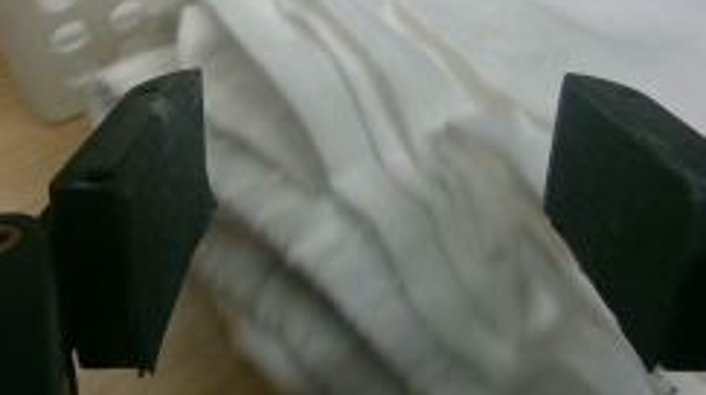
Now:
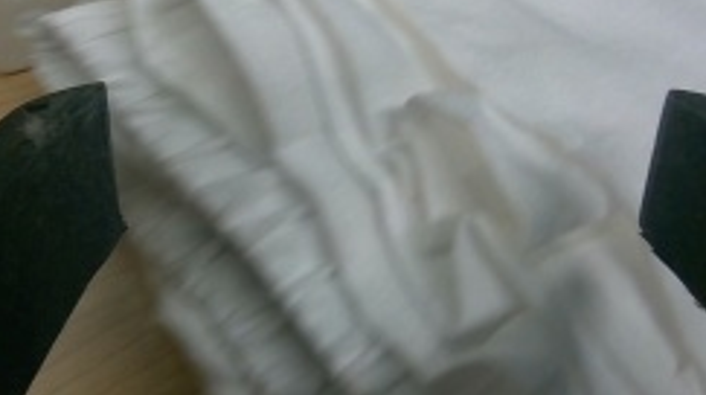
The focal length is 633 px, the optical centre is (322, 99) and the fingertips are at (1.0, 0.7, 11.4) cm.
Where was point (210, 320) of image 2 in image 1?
[287, 347]
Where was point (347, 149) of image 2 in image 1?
[397, 171]
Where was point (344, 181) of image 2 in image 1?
[399, 202]
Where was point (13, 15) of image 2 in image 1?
[63, 68]
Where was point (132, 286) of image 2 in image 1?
[202, 315]
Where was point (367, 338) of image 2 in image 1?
[440, 350]
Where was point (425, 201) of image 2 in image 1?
[476, 214]
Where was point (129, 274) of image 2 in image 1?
[200, 304]
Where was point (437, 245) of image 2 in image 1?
[493, 254]
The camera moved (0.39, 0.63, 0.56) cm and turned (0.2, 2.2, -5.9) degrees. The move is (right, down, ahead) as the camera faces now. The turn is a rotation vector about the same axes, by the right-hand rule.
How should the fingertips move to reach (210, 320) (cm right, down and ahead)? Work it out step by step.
Match in image 1: (287, 347)
Lens distortion: small
Without the rotation = (287, 347) rotated by (-0.2, -2.2, 5.9) degrees = (237, 344)
Parallax in x = 237 - 210 = 27 px
Pixels from centre = 237 - 322 = -85 px
Depth = (focal length × move right - pixels from centre × move ahead) / parallax = (633 × 0.39 - (-85) × 0.56) / 27 = (246.87 - (-47.6)) / 27 = 294.47 / 27 = 10.9 cm
Right of the camera = (x - centre x) × depth / focal length = (210 - 322) × 10.9 / 633 = -1.9 cm
Down from the camera = (y - centre y) × depth / focal length = (320 - 99) × 10.9 / 633 = 3.8 cm
From the fingertips = (right, down, depth) - fingertips = (-1.9, 3.8, 10.9) - (1.0, 0.7, 11.4) = (-2.9, 3.1, -0.5) cm
Between the fingers? no
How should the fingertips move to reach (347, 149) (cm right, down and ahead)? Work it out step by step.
Match in image 1: (397, 171)
Lens distortion: small
Without the rotation = (397, 171) rotated by (-0.2, -2.2, 5.9) degrees = (365, 179)
Parallax in y = 179 - 149 = 30 px
Pixels from centre = 179 - 99 = 80 px
Depth = (focal length × move down - pixels from centre × move ahead) / parallax = (633 × 0.63 - 80 × 0.56) / 30 = (398.79 - 44.8) / 30 = 353.99 / 30 = 11.8 cm
Right of the camera = (x - centre x) × depth / focal length = (347 - 322) × 11.8 / 633 = 0.5 cm
Down from the camera = (y - centre y) × depth / focal length = (149 - 99) × 11.8 / 633 = 0.9 cm
From the fingertips = (right, down, depth) - fingertips = (0.5, 0.9, 11.8) - (1.0, 0.7, 11.4) = (-0.5, 0.2, 0.4) cm
Between the fingers? yes
